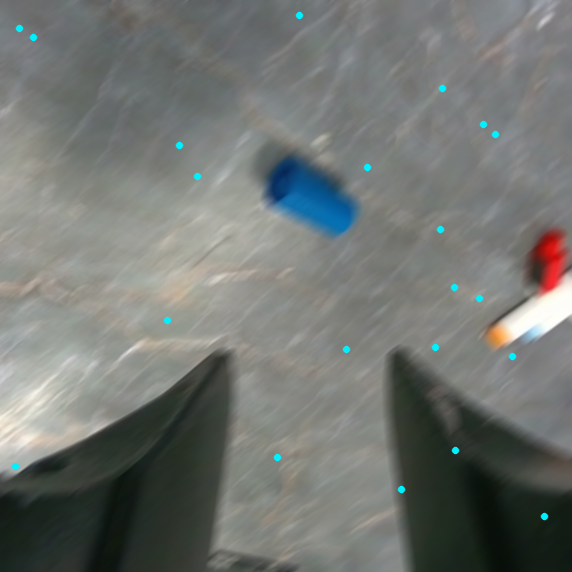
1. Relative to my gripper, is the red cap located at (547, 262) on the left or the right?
Right
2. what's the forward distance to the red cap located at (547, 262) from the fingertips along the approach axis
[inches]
Around 3.8 inches
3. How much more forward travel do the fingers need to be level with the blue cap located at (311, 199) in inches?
Around 2.3 inches
